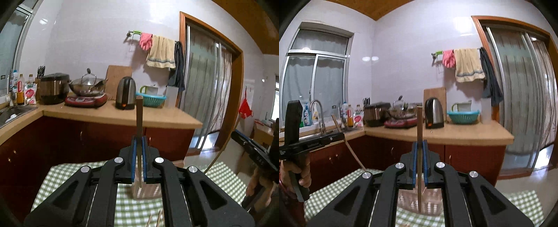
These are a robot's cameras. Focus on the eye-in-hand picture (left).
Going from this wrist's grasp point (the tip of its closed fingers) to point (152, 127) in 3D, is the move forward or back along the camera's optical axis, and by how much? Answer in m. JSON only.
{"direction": "forward", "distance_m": 0.494}

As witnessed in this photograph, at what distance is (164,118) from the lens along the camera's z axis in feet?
2.248

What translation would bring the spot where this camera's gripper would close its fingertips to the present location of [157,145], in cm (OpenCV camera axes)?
(11.9, 18.7, 55.4)

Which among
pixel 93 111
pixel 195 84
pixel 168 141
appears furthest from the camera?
pixel 195 84

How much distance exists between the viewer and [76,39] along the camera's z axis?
861mm

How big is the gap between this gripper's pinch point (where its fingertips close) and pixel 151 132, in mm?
529

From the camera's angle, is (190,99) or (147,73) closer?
(147,73)

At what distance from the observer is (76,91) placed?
2.273ft

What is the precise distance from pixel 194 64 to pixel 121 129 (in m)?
1.460

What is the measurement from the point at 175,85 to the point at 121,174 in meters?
1.118

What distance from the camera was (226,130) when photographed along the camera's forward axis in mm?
1611

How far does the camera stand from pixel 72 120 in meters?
0.563

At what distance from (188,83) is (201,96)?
0.345 m

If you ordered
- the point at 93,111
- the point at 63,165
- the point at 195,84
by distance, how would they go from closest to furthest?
the point at 63,165
the point at 93,111
the point at 195,84

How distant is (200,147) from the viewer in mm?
1614

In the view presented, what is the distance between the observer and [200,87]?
4.817 ft

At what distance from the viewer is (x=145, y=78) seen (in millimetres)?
1095

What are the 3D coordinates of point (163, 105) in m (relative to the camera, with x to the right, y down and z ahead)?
(0.249, -0.072, 1.077)

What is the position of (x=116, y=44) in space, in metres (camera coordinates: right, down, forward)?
(-0.245, -0.722, 0.953)

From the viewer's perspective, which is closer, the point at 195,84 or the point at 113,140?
the point at 113,140

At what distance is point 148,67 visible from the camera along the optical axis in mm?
1067

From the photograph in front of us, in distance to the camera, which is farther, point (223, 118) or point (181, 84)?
point (223, 118)

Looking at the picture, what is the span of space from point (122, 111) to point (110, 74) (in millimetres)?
509

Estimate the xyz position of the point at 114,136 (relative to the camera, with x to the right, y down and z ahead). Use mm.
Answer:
(-150, 144, 627)

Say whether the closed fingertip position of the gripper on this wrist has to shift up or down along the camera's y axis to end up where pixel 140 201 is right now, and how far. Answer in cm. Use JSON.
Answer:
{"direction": "down", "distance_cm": 28.9}

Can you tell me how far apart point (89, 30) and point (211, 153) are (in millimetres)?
2686

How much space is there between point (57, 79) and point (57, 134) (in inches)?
15.84
